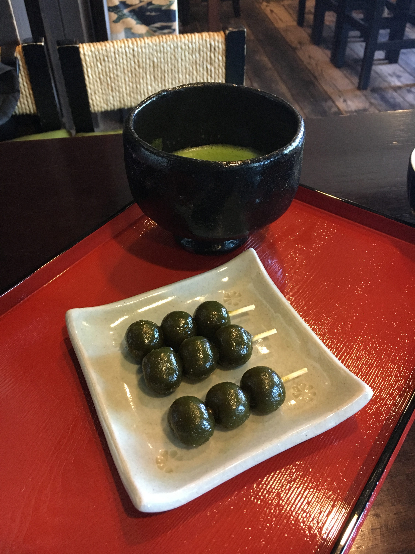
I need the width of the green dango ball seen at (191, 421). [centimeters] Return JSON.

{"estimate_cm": 2.8}

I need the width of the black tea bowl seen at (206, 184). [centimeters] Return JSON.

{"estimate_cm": 11.4}

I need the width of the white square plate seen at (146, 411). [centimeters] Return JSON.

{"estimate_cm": 14.2}

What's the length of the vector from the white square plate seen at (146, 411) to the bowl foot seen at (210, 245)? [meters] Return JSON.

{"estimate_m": 0.138}

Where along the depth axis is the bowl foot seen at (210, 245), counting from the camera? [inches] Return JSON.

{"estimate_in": 17.1}

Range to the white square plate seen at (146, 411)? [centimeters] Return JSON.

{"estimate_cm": 34.5}

